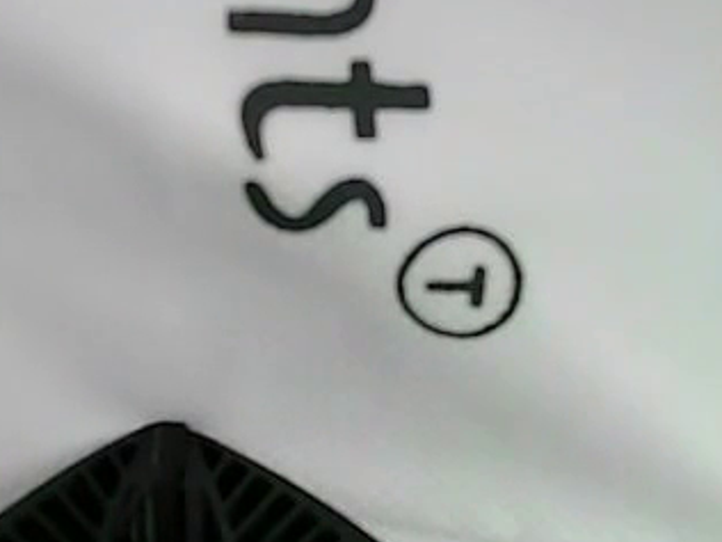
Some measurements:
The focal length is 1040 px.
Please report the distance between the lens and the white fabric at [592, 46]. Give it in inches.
Roughly 4.8 inches

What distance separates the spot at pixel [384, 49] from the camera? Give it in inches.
Roughly 4.6 inches

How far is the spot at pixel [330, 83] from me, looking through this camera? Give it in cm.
Roughly 11.8 centimetres

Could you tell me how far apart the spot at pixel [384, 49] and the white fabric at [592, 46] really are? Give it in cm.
Roughly 2.4 centimetres

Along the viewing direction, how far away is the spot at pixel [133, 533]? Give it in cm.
Roughly 11.5 centimetres

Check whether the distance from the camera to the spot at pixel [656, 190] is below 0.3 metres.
Yes

